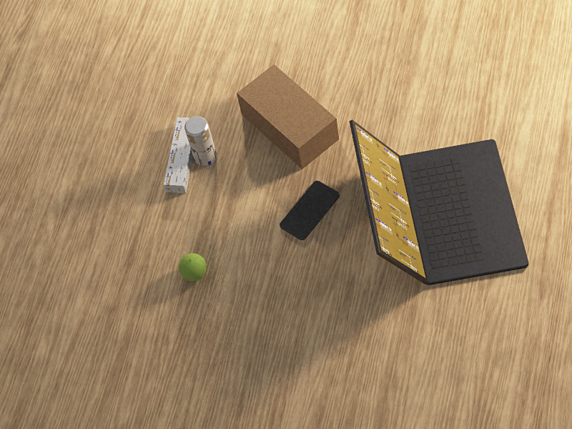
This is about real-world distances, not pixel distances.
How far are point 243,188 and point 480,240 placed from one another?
54.5cm

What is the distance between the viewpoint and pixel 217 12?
10.468ft

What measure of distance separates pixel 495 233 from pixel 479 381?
340mm

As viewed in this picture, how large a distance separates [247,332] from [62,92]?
0.80 m

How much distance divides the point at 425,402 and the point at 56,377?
30.65 inches

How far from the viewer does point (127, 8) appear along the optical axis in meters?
3.23

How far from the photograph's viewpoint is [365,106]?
9.868 feet

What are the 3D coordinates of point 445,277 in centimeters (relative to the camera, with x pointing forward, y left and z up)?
(275.5, -33.8, -13.3)

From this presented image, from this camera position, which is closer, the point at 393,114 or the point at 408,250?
the point at 408,250

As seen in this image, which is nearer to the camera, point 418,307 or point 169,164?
point 418,307

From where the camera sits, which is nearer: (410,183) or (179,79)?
(410,183)

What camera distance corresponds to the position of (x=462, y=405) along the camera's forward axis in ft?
8.61

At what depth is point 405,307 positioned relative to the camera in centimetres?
274.4

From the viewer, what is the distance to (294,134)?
288.4 cm

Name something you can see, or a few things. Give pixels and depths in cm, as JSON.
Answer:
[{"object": "box", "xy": [179, 160], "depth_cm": 294.7}]

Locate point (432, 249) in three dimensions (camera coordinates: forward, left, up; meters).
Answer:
(2.790, -0.314, -0.076)

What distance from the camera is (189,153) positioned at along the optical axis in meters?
2.95

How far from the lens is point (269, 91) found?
2949 millimetres
